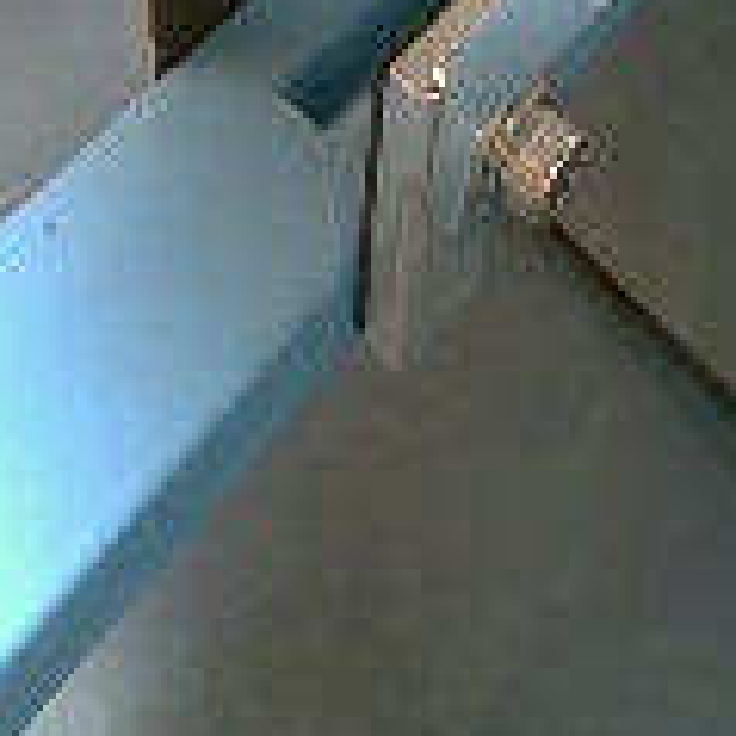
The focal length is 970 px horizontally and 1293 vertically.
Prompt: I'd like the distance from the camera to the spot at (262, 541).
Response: Close to 9.2 in.

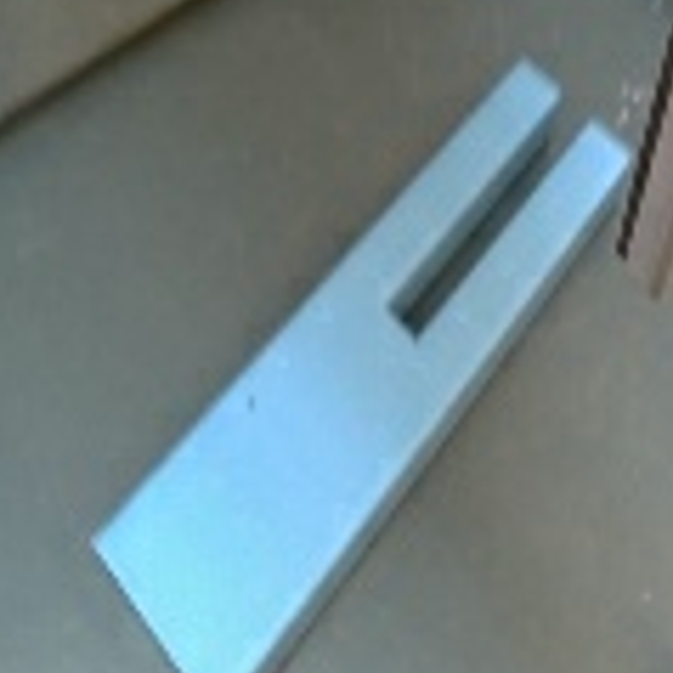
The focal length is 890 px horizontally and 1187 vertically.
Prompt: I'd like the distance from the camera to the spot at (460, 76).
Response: Close to 10.5 in.

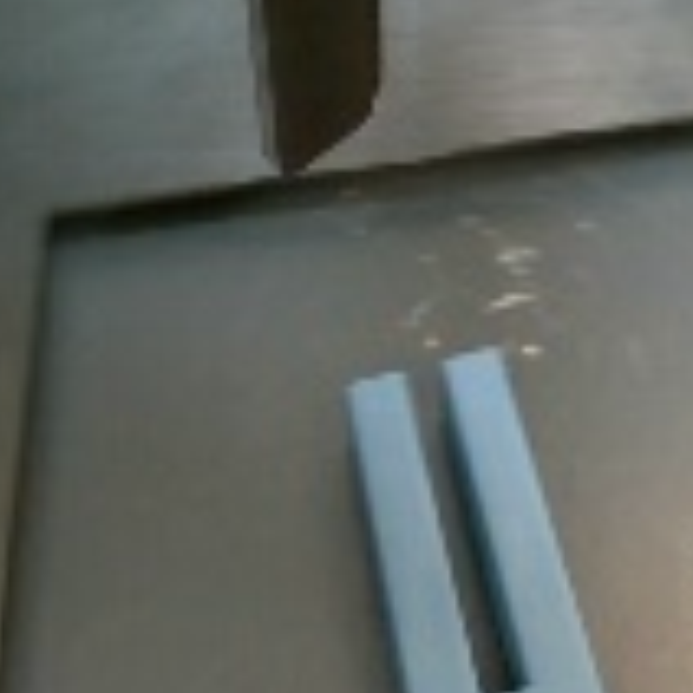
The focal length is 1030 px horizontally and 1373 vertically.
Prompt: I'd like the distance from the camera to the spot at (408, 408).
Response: Close to 9.8 in.

